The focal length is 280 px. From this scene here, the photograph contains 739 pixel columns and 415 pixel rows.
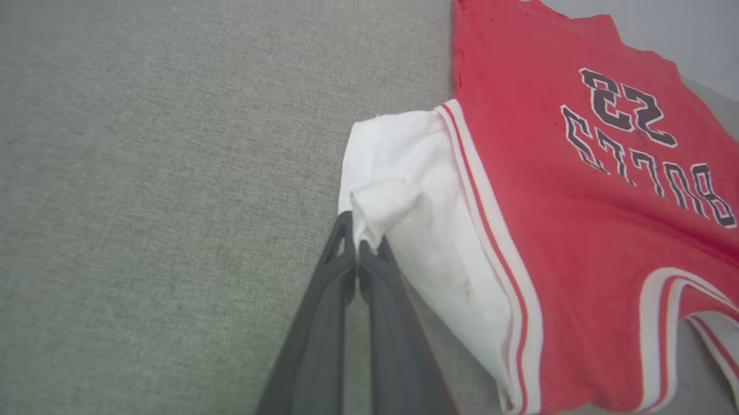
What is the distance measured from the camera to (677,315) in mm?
148

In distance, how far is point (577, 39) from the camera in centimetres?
29.5

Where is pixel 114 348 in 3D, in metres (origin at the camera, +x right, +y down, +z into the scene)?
(-0.103, 0.061, 0.110)

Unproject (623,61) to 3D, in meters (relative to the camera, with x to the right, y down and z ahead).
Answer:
(0.289, -0.155, 0.303)

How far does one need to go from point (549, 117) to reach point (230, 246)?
0.773 ft

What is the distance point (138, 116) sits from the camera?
14.7cm

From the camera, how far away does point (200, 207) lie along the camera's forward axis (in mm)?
135

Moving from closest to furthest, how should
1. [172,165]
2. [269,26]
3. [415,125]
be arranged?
[172,165]
[415,125]
[269,26]

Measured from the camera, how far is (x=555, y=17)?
12.36 inches

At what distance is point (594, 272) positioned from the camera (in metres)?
0.156

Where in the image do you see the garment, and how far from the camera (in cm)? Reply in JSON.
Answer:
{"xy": [577, 202], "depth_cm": 17.8}

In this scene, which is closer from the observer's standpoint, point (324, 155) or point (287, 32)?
point (324, 155)

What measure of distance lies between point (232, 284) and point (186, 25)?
6.95 inches

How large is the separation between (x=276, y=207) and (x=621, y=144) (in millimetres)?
267

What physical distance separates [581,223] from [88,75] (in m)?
0.304

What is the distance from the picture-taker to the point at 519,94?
220 millimetres

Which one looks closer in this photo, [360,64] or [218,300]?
[218,300]

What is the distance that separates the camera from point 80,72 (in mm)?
153
